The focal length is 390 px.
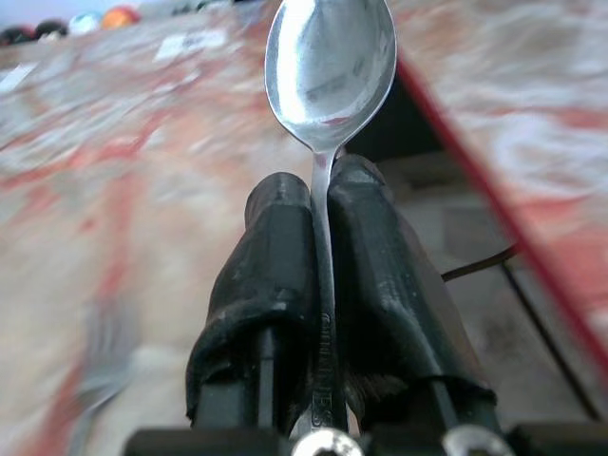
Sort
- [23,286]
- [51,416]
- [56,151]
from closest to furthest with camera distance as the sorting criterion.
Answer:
[51,416], [23,286], [56,151]

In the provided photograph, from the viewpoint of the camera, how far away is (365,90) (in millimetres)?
113

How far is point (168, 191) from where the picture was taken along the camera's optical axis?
0.291m

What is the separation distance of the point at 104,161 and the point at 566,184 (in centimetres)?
36.1

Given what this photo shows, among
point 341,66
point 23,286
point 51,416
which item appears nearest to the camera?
point 341,66

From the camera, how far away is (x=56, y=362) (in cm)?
19.3

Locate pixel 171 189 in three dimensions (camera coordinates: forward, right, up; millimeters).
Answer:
(293, -102, 25)

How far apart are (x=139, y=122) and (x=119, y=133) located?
24 millimetres

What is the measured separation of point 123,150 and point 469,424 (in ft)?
1.184

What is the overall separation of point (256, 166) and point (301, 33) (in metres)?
0.182

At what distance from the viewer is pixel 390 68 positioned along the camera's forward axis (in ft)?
0.364

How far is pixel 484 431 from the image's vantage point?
61mm

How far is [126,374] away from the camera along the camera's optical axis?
7.16 inches

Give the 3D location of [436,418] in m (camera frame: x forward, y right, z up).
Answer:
(0.068, 0.024, -0.035)

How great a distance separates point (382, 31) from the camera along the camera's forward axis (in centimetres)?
11.4

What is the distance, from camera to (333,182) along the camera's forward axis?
0.083 m

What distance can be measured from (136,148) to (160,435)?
342 millimetres

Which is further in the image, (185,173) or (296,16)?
(185,173)

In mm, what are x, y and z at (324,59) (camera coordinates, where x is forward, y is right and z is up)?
(116, 6, 50)

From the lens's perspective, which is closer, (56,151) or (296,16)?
(296,16)

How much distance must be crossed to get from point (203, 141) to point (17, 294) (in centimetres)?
18.2

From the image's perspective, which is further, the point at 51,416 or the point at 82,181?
the point at 82,181

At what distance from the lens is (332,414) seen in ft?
0.238
